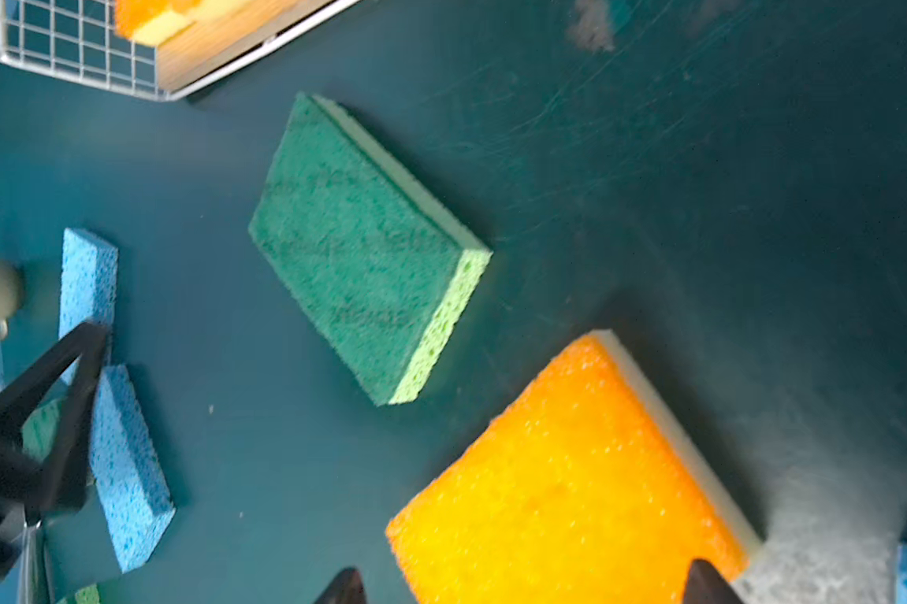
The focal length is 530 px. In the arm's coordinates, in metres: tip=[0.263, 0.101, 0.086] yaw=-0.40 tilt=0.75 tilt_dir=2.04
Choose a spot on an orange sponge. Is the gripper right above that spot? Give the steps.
Orange sponge: pixel (562, 511)
Spot straight below the gripper: (643, 499)
Gap right in the image: about -0.026 m
Gap up in the image: about -0.009 m
Image right, in the arm's axes = (cos(yaw), sin(yaw)) = (cos(-0.40), sin(-0.40)) = (0.921, -0.389)
Image up, in the arm's axes = (-sin(yaw), cos(yaw)) = (0.389, 0.921)
Move = gap right * image right + gap up * image up = -0.026 * (0.921, -0.389) + (-0.009) * (0.389, 0.921) = (-0.027, 0.002) m
Target = tip + move = (0.263, 0.101) + (-0.027, 0.002) = (0.236, 0.103) m
Distance to move = sqrt((-0.027)^2 + 0.002^2) = 0.027 m
Lined up (within 0.02 m)? 0.027 >= 0.02, so no
